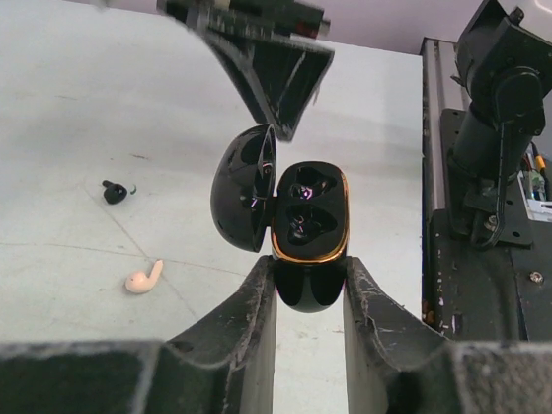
[request] Pixel (276, 16) or pixel (341, 238): which one is farther away from the camera? Tell me briefly.
[reply] The more distant is pixel (276, 16).
[request] Can you tell me whether pixel (178, 239) or pixel (312, 250) is closer to the camera? Tell me briefly.
[reply] Pixel (312, 250) is closer to the camera.
[request] Identify whichever of pixel (0, 11) and pixel (509, 85) lies farther from the camera. Tell me briefly.
[reply] Pixel (0, 11) sits farther back.
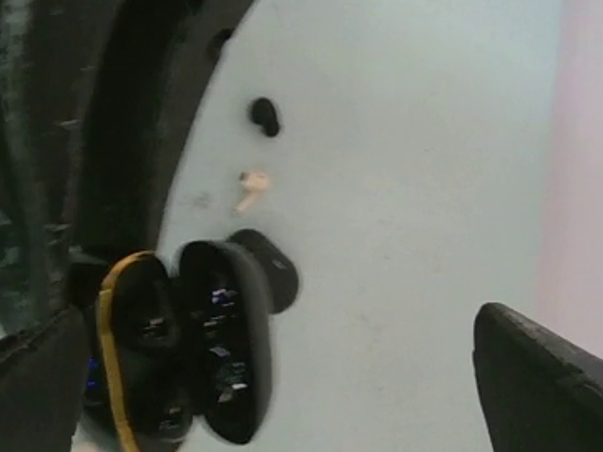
[request] Pixel (78, 406) or pixel (107, 160): which one is farther away from the camera? Tell me briefly.
[reply] The more distant is pixel (107, 160).
[request] Can you tell me whether pixel (587, 39) or pixel (225, 82) is closer to the camera? Tell me briefly.
[reply] Pixel (225, 82) is closer to the camera.
[request] Identify whichever of pixel (577, 296) and pixel (160, 78) lies farther from the camera. Tell me briefly.
[reply] Pixel (577, 296) sits farther back.
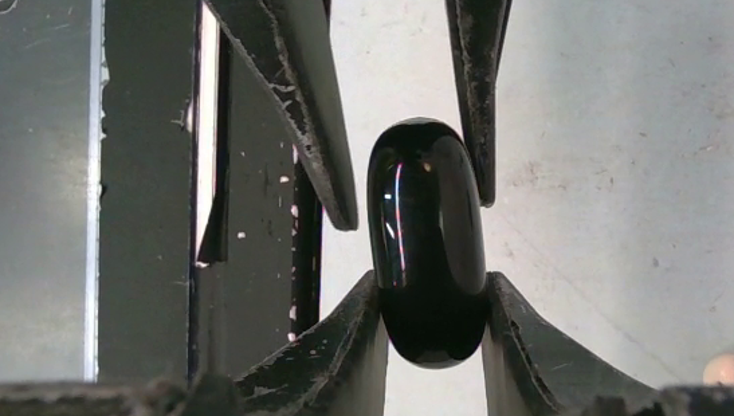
[request] Pixel (679, 383) or pixel (144, 192): which one is farther away from the camera? Tell me briefly.
[reply] The more distant is pixel (144, 192).
[request] Can you tell me whether pixel (248, 239) or pixel (730, 375) is closer to the camera? Tell me briefly.
[reply] Pixel (730, 375) is closer to the camera.
